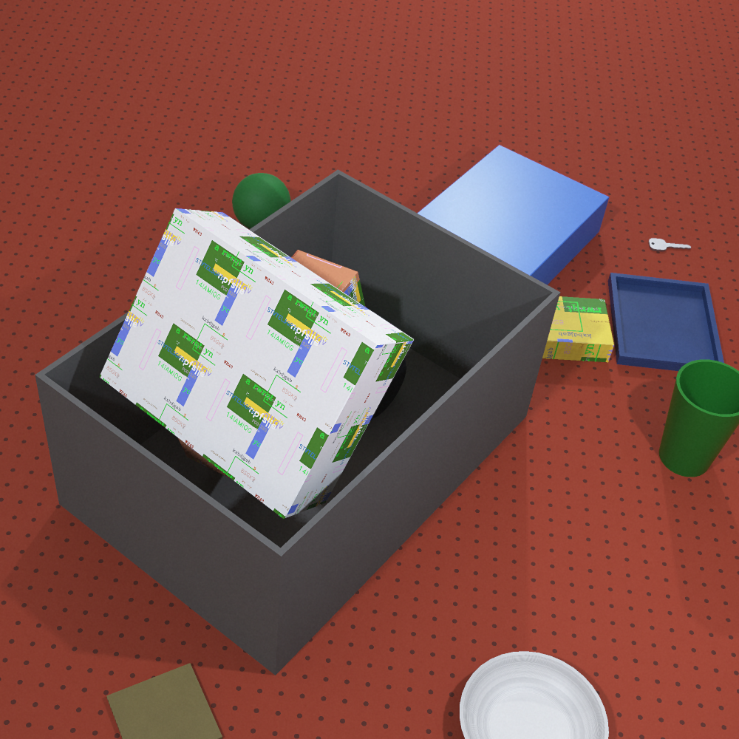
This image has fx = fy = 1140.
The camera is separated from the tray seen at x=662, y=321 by 1.3 meters.
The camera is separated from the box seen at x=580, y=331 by 1.2 meters.
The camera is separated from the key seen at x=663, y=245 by 1.4 meters.
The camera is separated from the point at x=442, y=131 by 1.5 meters.
